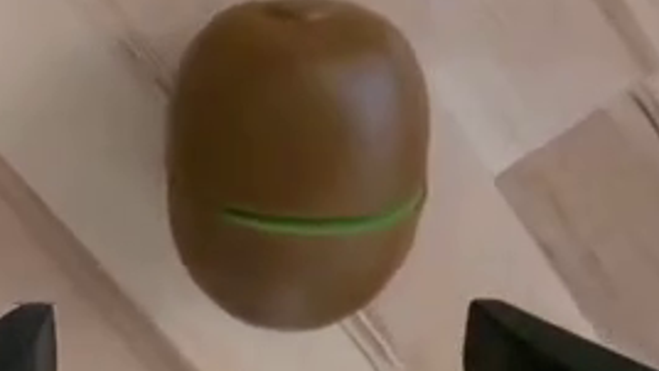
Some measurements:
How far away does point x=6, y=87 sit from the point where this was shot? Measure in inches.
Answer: 6.6
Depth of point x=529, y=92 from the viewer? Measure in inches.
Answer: 7.3
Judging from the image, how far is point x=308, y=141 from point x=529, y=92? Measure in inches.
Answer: 2.9
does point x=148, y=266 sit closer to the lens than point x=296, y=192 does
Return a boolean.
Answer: false
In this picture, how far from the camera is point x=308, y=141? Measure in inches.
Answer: 5.2
